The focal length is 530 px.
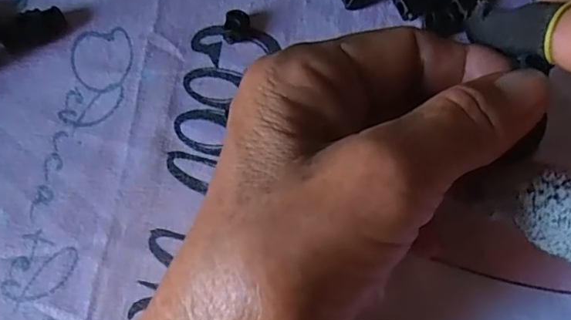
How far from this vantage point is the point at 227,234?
0.123m

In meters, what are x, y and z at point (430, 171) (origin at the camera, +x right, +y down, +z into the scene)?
(0.034, 0.003, 0.126)

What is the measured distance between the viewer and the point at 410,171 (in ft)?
0.400

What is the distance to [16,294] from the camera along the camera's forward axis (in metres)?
0.195

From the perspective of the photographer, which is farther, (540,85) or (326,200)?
(540,85)

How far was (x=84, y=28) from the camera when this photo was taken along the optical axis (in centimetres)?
24.4

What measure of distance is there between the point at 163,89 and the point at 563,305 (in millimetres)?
176

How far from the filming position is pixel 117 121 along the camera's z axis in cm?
22.4

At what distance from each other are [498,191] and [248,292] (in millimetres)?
81

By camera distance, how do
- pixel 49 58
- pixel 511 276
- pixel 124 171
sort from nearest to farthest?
pixel 511 276 → pixel 124 171 → pixel 49 58

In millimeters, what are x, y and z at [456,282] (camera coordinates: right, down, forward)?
(62, 44, 193)

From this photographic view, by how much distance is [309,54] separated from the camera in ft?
0.495

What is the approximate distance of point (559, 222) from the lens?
0.481ft

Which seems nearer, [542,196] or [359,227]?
[359,227]

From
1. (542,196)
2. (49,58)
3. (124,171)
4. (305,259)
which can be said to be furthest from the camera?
(49,58)

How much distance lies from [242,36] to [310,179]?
128 millimetres

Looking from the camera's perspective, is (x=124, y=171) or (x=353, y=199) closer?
(x=353, y=199)

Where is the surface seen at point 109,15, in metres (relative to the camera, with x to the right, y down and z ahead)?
(-0.081, -0.067, 0.248)

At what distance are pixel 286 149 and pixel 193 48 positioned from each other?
123 mm

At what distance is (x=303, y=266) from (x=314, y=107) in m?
0.046

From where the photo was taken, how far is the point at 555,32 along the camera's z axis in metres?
0.147

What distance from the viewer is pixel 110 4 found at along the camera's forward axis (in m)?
0.250

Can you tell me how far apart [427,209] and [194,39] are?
149 mm
